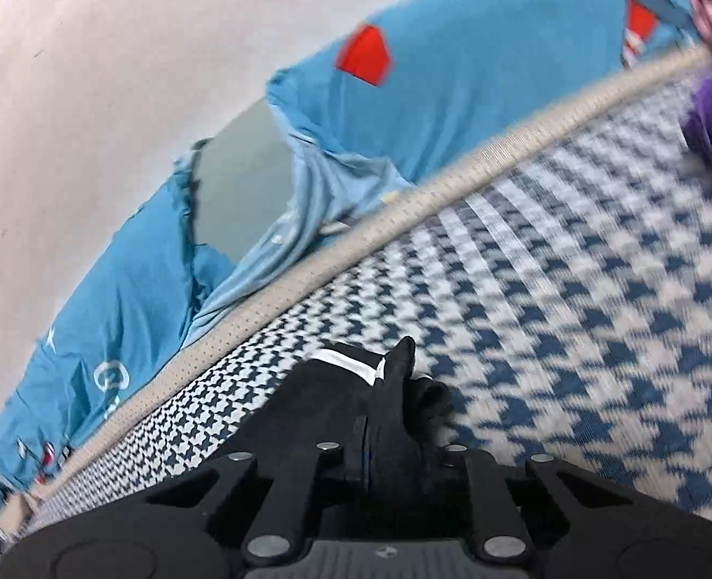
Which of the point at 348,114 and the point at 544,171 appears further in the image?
the point at 348,114

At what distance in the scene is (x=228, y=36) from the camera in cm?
37.3

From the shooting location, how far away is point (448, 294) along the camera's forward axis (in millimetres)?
234

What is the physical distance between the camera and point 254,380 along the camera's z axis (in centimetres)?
30.7

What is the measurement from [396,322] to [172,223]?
0.883ft

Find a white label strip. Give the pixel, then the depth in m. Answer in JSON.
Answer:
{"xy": [345, 363], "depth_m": 0.199}

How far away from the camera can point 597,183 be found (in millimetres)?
217

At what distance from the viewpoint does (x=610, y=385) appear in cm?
13.3

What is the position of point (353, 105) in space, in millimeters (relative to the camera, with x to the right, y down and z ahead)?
(-5, -164, 334)

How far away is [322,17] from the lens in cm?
36.2

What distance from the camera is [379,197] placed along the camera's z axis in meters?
0.344

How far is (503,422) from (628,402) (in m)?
0.054

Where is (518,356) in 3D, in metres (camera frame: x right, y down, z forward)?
(0.074, 0.030, 0.172)

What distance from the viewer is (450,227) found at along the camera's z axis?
0.935ft

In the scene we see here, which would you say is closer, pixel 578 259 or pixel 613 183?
pixel 578 259

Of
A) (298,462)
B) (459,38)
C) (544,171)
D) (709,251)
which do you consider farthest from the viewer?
(459,38)

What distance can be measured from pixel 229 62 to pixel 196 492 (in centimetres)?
44.7

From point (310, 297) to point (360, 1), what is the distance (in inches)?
12.53
